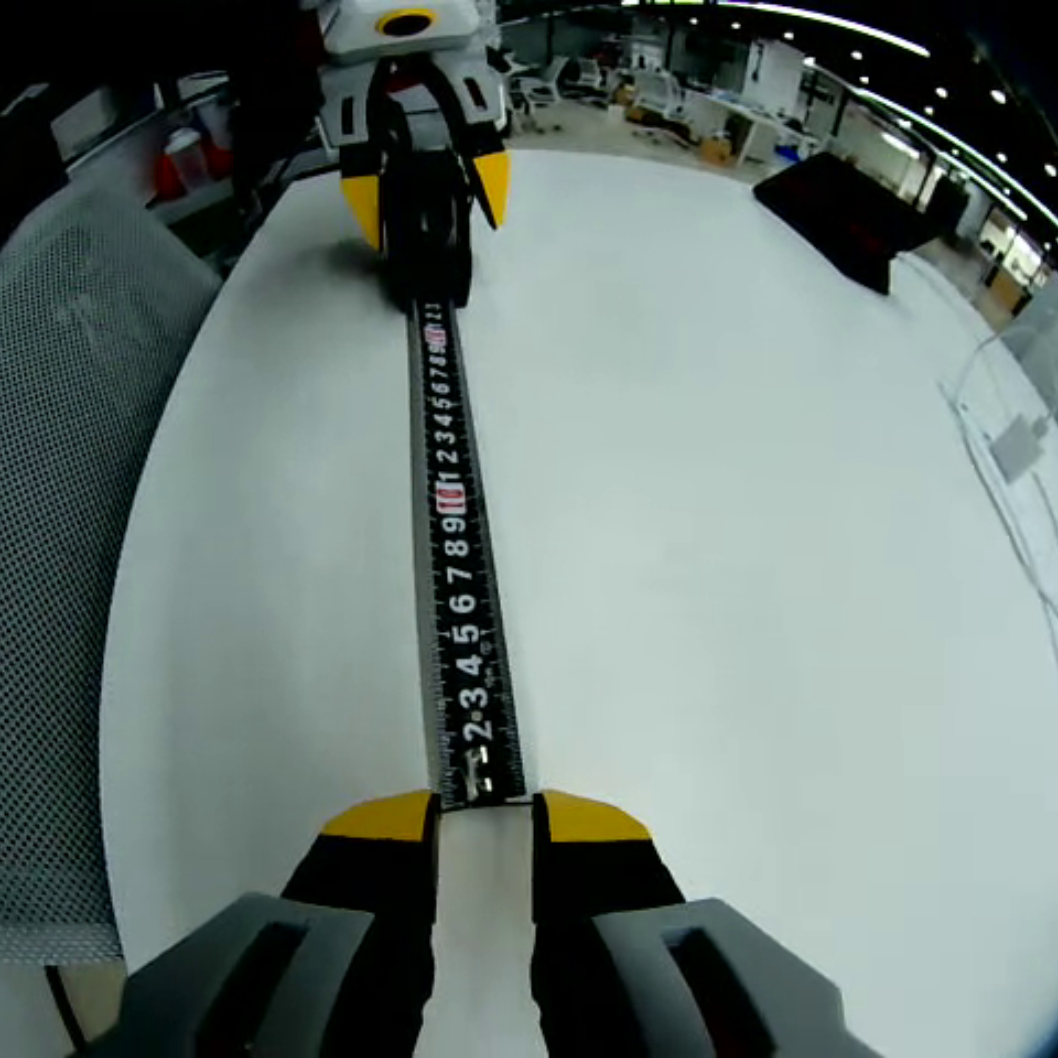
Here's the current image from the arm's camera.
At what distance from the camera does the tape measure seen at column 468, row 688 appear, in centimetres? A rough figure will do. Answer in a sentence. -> Measured from the camera, the tape measure seen at column 468, row 688 is 14 centimetres away.
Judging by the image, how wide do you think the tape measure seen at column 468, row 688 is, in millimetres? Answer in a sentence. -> A gripper closing on the tape measure seen at column 468, row 688 needs an opening of about 25 millimetres.
